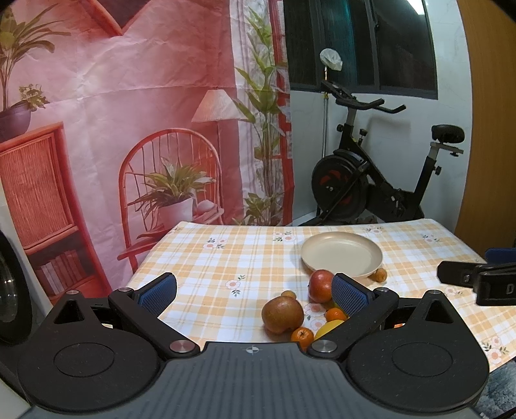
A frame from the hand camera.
How wide is the small round brown fruit at x=282, y=313 from the gripper's point of view?
[a] 11 centimeters
[b] 6 centimeters
[b] 6 centimeters
